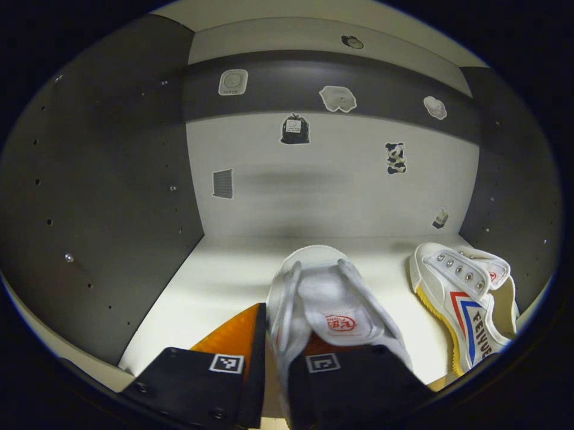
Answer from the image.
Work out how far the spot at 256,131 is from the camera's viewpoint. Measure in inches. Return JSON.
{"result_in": 9.4}
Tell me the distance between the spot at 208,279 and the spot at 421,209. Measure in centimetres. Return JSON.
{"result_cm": 37.4}
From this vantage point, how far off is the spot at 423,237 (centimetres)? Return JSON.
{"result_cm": 31.3}
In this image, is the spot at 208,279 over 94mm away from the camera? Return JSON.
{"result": true}
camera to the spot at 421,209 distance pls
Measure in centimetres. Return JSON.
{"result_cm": 29.0}
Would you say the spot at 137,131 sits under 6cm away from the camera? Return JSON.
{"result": false}
